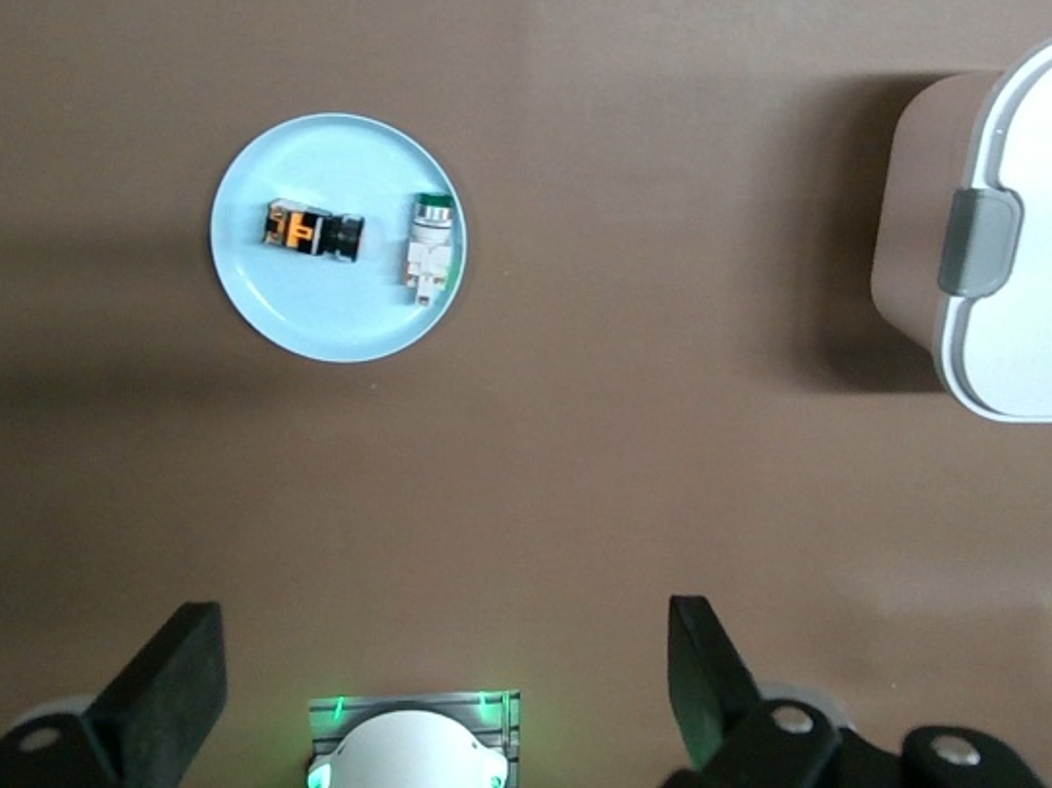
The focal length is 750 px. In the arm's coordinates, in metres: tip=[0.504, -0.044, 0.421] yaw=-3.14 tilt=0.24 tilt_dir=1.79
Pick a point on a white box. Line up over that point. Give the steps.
White box: at (1016, 243)
Where the gripper would land: (454, 240)
Error right in the picture ≈ 0.335 m
Error up in the picture ≈ 0.014 m
Picture right, in the arm's axes = (cos(yaw), sin(yaw)) = (cos(-3.14), sin(-3.14)) = (-1.000, -0.002)
Picture up, in the arm's axes = (-sin(yaw), cos(yaw)) = (0.002, -1.000)
Move = error right × picture right + error up × picture up = 0.335 × (-1.000, -0.002) + 0.014 × (0.002, -1.000) = (-0.335, -0.015) m
New position = tip + move = (0.504, -0.044) + (-0.335, -0.015) = (0.169, -0.059) m
Distance to move = √((-0.335)² + (-0.015)²) = 0.335 m
Lined up to begin with (within 0.02 m)? 0.335 ≥ 0.02, so no
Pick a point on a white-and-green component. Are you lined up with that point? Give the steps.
White-and-green component: at (427, 243)
Where the gripper would land: (454, 240)
Error right in the picture ≈ -0.019 m
Error up in the picture ≈ 0.001 m
Picture right, in the arm's axes = (cos(yaw), sin(yaw)) = (cos(-3.14), sin(-3.14)) = (-1.000, -0.002)
Picture up, in the arm's axes = (-sin(yaw), cos(yaw)) = (0.002, -1.000)
Move = error right × picture right + error up × picture up = -0.019 × (-1.000, -0.002) + 0.001 × (0.002, -1.000) = (0.019, -0.001) m
New position = tip + move = (0.504, -0.044) + (0.019, -0.001) = (0.523, -0.045) m
Distance to move = √(0.019² + (-0.001)²) = 0.019 m
Lined up (within 0.02 m)? 0.019 < 0.02, so yes
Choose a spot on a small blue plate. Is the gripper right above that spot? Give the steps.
Small blue plate: at (309, 305)
Where the gripper would land: (454, 240)
Error right in the picture ≈ -0.113 m
Error up in the picture ≈ -0.050 m
Picture right, in the arm's axes = (cos(yaw), sin(yaw)) = (cos(-3.14), sin(-3.14)) = (-1.000, -0.002)
Picture up, in the arm's axes = (-sin(yaw), cos(yaw)) = (0.002, -1.000)
Move = error right × picture right + error up × picture up = -0.113 × (-1.000, -0.002) + (-0.050) × (0.002, -1.000) = (0.113, 0.050) m
New position = tip + move = (0.504, -0.044) + (0.113, 0.050) = (0.617, 0.006) m
Distance to move = √(0.113² + 0.050²) = 0.124 m
Lined up (within 0.02 m)? 0.124 ≥ 0.02, so no
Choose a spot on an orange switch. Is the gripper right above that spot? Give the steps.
Orange switch: at (303, 231)
Where the gripper would land: (454, 240)
Error right in the picture ≈ -0.107 m
Error up in the picture ≈ 0.012 m
Picture right, in the arm's axes = (cos(yaw), sin(yaw)) = (cos(-3.14), sin(-3.14)) = (-1.000, -0.002)
Picture up, in the arm's axes = (-sin(yaw), cos(yaw)) = (0.002, -1.000)
Move = error right × picture right + error up × picture up = -0.107 × (-1.000, -0.002) + 0.012 × (0.002, -1.000) = (0.107, -0.012) m
New position = tip + move = (0.504, -0.044) + (0.107, -0.012) = (0.611, -0.056) m
Distance to move = √(0.107² + (-0.012)²) = 0.108 m
Lined up (within 0.02 m)? 0.108 ≥ 0.02, so no
